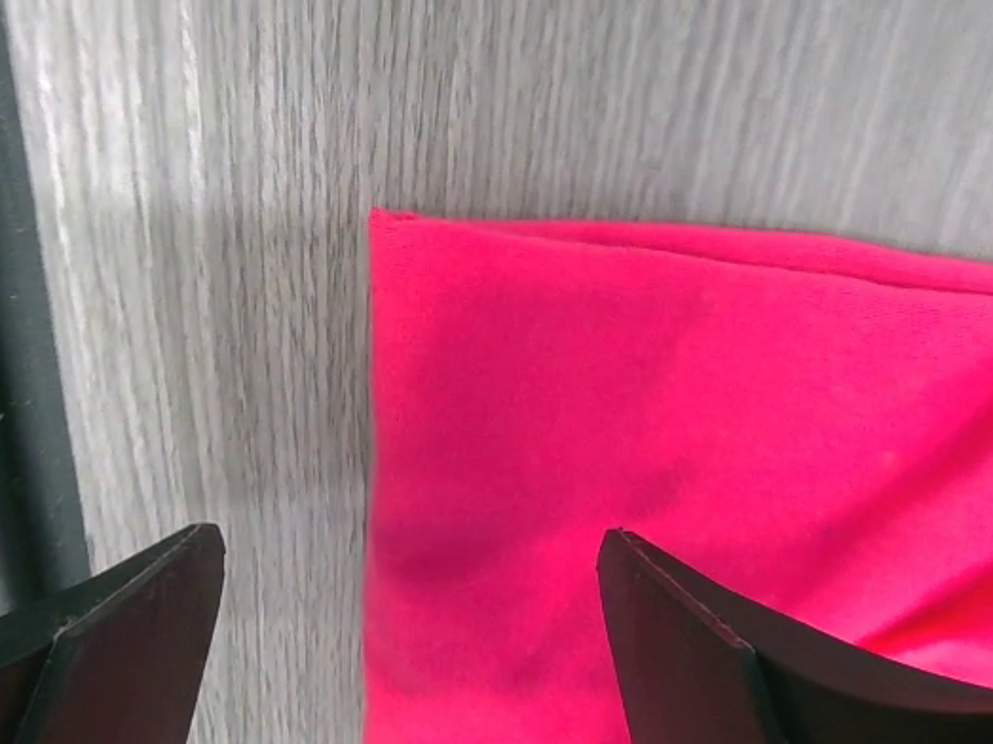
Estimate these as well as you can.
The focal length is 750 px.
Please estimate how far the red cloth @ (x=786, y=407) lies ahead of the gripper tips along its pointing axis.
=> Roughly 2.9 centimetres.
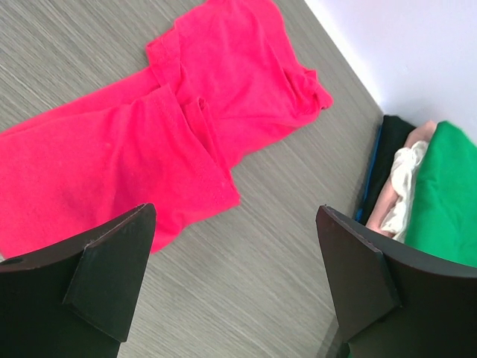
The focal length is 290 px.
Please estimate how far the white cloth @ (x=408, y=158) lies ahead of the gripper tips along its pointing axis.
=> Roughly 20.6 centimetres.
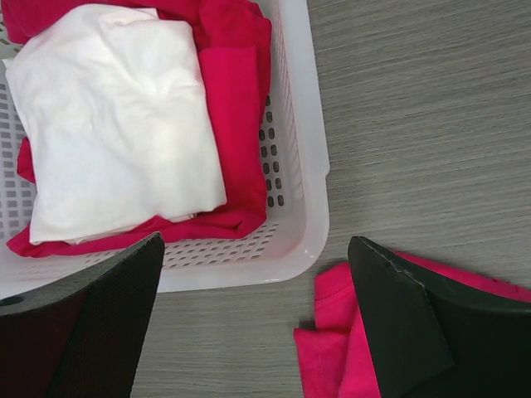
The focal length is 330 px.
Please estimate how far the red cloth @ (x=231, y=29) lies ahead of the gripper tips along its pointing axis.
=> Roughly 19.6 centimetres.
